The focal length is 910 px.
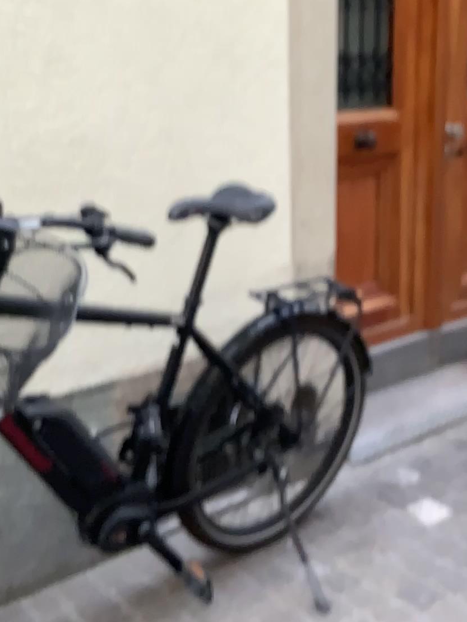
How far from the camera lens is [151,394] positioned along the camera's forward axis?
2212 millimetres

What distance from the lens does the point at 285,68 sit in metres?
2.59

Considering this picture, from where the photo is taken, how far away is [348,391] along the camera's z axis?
8.39 feet

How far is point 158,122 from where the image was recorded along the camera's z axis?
7.75ft

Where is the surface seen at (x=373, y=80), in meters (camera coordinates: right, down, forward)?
(0.51, -0.84, 3.25)

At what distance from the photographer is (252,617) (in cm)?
226

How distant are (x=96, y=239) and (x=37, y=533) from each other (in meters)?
0.90

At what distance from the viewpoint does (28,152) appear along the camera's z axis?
2147 mm

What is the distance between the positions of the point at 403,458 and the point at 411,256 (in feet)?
2.88

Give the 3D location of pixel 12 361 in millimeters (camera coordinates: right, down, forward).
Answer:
(-345, 78, 1436)

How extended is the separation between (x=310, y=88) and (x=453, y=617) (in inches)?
58.8

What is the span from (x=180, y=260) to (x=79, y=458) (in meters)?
0.68

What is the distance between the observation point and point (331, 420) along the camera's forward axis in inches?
110

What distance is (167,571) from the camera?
7.99 feet

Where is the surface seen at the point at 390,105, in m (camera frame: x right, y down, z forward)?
(0.58, -0.76, 3.33)

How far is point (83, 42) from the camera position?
2.17 m
